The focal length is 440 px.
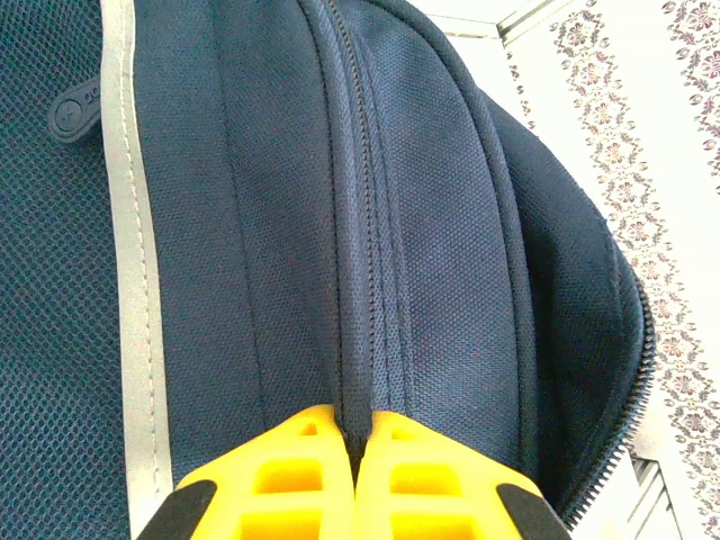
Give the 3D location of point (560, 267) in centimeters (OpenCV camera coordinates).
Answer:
(5.9, -0.2, 12.4)

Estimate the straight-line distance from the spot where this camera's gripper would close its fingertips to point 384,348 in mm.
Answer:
19

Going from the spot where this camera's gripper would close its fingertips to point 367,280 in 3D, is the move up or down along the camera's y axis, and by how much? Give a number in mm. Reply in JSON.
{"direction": "up", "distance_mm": 33}

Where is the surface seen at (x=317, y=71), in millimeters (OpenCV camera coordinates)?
(-8, -46, 100)

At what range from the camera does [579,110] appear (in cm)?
65.7

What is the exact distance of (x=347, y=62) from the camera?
9.8cm

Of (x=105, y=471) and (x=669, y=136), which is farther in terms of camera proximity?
(x=669, y=136)

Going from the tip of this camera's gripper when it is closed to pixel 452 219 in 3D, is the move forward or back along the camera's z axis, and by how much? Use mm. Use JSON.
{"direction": "forward", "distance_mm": 27}

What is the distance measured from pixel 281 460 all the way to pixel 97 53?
5.45 inches

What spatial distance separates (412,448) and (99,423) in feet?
0.289

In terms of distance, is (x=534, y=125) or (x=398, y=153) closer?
(x=398, y=153)

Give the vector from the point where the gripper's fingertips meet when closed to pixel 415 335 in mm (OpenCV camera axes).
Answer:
(15, -19, 15)

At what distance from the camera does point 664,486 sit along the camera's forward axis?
0.711m

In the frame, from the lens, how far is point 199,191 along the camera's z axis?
0.398 ft

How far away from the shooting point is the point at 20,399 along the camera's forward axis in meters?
0.118

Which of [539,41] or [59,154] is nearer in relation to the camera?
[59,154]

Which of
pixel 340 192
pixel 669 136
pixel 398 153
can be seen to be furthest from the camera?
pixel 669 136

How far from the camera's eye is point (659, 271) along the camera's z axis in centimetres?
63.3

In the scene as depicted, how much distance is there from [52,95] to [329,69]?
100 millimetres

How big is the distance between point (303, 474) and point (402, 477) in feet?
0.052

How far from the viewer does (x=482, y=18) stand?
617 mm

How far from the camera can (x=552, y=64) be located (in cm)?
66.9

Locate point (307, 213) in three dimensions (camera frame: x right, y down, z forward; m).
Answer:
(-0.010, -0.014, 0.100)

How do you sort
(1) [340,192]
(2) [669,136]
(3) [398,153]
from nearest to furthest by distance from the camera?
1. (1) [340,192]
2. (3) [398,153]
3. (2) [669,136]

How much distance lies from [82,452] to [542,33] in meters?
0.780

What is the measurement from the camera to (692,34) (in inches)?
21.24

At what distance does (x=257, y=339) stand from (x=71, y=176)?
80 mm
